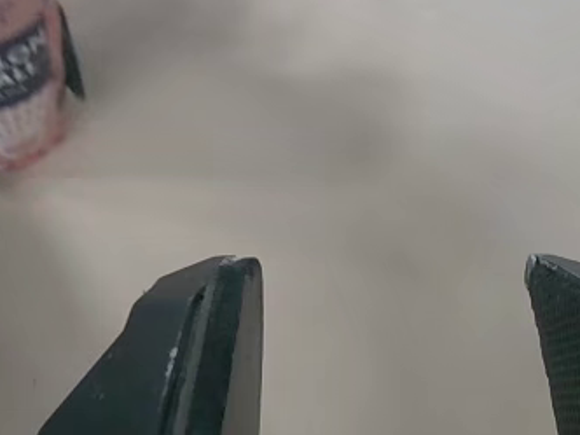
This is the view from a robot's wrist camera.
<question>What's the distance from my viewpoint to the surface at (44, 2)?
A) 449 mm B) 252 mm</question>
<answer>B)</answer>
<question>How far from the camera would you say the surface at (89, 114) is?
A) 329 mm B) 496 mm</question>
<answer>A)</answer>
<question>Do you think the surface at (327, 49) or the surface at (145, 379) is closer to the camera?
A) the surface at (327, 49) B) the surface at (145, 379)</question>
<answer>B)</answer>
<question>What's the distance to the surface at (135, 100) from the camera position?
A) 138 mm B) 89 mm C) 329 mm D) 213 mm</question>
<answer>C)</answer>
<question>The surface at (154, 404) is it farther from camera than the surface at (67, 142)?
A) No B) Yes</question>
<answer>A)</answer>
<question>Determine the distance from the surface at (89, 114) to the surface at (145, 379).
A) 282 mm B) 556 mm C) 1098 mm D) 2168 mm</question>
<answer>A)</answer>
